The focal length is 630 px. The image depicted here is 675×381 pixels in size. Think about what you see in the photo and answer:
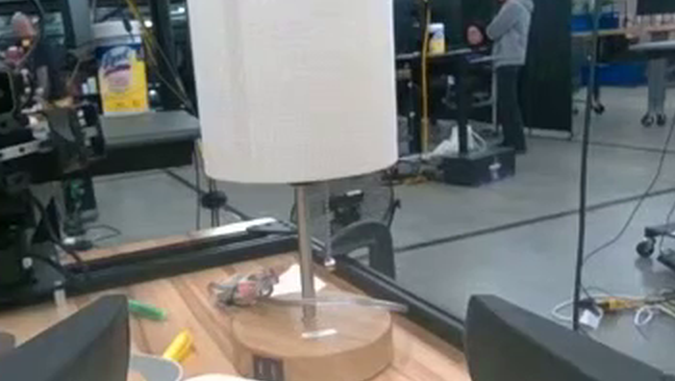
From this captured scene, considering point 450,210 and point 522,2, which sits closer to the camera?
point 450,210

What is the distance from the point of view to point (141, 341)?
586mm

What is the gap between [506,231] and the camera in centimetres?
385.8

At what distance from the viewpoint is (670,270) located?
123.49 inches

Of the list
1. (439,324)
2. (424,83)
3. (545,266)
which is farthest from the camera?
(424,83)

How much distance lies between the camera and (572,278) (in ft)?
10.266

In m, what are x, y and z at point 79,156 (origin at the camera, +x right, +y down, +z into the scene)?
(-0.236, -0.031, 0.542)

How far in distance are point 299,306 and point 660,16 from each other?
120.25 inches

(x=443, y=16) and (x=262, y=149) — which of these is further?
(x=443, y=16)

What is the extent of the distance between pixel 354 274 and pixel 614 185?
14.194 ft

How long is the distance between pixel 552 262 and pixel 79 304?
2.992 metres

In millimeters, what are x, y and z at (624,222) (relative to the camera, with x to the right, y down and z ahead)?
(1629, 191, 3871)

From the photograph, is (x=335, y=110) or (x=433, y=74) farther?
(x=433, y=74)

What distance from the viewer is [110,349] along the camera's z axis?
0.286 ft

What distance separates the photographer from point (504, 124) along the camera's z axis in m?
5.182

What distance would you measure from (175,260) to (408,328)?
34.1 centimetres

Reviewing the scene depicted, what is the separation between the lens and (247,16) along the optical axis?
0.402 m

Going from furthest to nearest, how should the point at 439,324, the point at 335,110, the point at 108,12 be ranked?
the point at 108,12, the point at 439,324, the point at 335,110

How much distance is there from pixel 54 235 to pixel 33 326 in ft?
0.600

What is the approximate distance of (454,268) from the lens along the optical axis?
3.311 m

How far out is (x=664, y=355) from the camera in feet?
7.768

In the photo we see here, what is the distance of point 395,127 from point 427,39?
4.949 metres

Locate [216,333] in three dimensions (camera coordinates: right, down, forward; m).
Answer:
(-0.121, 0.142, 0.600)
